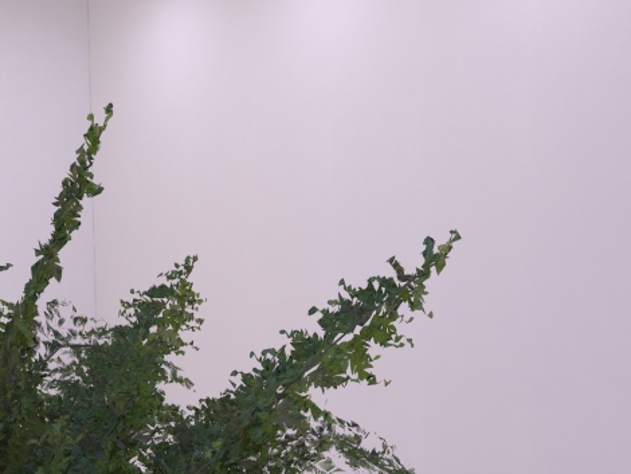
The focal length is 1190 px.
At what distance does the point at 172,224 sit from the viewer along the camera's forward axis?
262 inches

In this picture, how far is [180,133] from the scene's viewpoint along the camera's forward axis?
21.6 ft

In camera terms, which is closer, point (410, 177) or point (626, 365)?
point (626, 365)

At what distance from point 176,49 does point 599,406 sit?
10.8 feet

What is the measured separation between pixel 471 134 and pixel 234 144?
164cm

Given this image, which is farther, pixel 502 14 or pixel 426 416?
pixel 426 416

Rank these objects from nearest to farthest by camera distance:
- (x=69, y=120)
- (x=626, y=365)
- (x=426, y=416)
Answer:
(x=626, y=365), (x=426, y=416), (x=69, y=120)

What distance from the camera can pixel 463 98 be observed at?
4968mm

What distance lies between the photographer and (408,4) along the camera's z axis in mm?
5217

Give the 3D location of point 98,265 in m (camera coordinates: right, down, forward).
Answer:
(-1.34, 0.17, 7.31)

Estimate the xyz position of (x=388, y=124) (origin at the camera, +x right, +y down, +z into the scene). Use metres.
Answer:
(0.32, -0.49, 5.31)

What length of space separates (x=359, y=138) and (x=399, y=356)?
39.5 inches

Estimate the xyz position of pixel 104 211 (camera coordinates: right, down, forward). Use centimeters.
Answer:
(-129, -16, 725)

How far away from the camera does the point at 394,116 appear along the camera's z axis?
5284 mm

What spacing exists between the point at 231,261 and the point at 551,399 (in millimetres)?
2156

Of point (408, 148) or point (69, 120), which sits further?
point (69, 120)

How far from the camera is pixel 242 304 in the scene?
20.2 feet

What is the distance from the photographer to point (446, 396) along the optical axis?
5030mm

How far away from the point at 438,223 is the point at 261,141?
1.30m

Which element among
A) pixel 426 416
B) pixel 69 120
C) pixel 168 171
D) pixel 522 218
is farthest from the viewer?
pixel 69 120

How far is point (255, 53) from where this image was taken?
6052mm

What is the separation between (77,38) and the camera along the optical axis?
731 centimetres

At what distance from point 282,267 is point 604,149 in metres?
1.94
